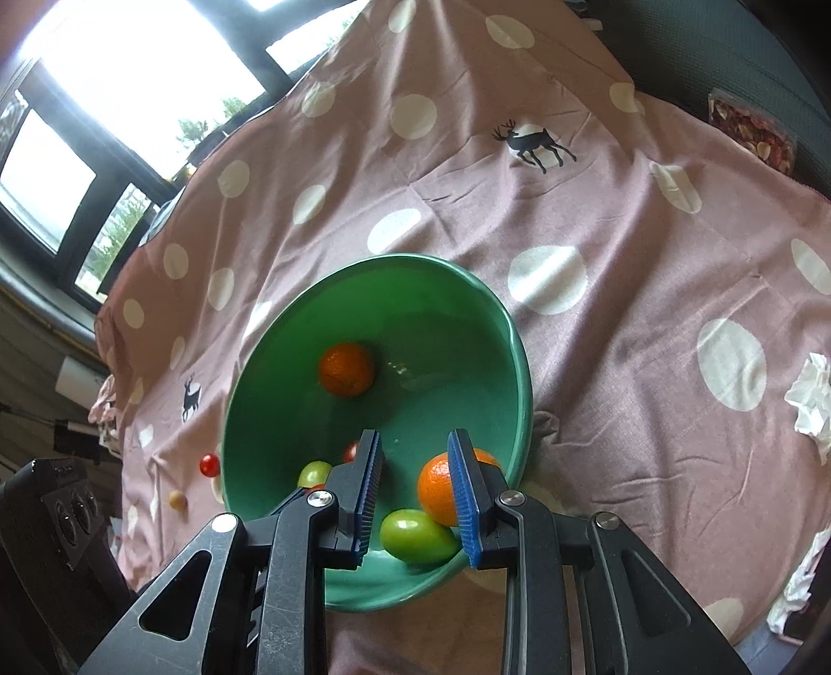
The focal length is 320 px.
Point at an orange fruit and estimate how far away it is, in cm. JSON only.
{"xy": [344, 368], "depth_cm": 23.0}
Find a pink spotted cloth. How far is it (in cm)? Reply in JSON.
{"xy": [662, 277], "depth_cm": 18.7}
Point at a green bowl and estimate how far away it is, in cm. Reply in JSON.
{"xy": [445, 345], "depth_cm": 22.6}
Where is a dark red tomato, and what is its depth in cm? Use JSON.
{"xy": [209, 465], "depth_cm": 29.7}
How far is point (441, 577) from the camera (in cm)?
9.7
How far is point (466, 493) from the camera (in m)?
0.084
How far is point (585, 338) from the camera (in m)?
0.189
